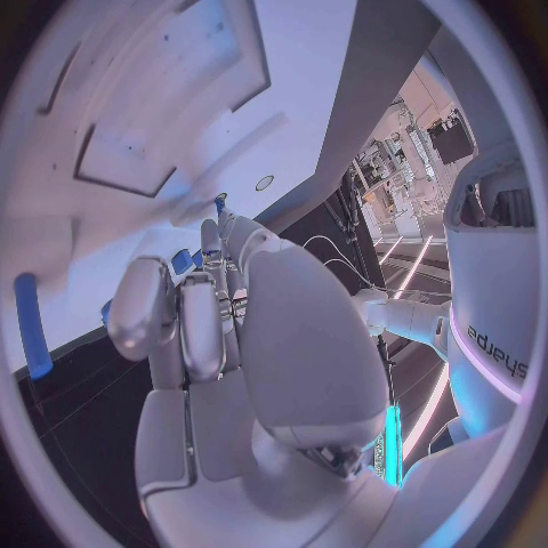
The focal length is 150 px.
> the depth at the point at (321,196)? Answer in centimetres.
48.7 centimetres
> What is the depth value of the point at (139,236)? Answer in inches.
3.7 inches
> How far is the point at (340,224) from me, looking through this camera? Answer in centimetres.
64.1 centimetres
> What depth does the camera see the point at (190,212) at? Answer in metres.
0.118 metres
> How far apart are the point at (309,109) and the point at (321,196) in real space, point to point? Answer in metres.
0.441 metres
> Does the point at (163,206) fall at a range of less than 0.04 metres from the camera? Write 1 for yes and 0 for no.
0
